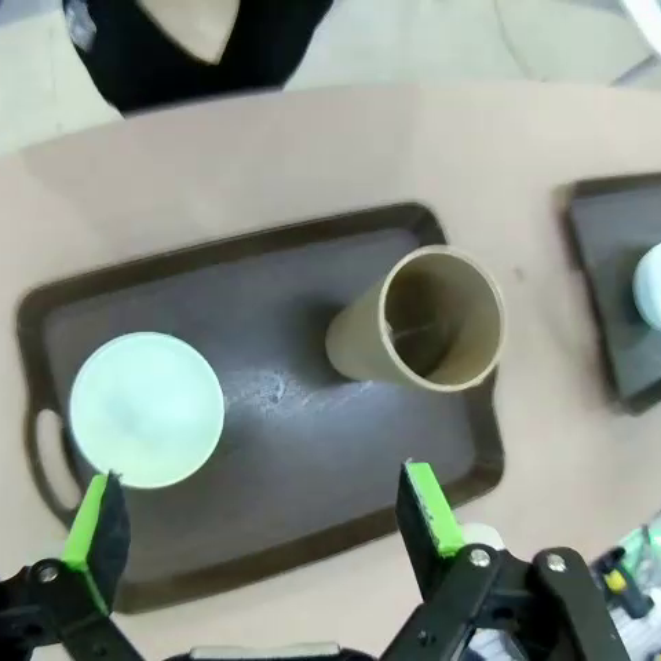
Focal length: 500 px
With the gripper at the image centre, which of its sides is less likely to bump the mint green bowl at (146, 402), left or right?
Options: left | right
Answer: right
Suppose the mint green bowl at (146, 402) gets bumped rightward in the photo. Does that move it toward the centre?
Options: yes | no
Answer: yes
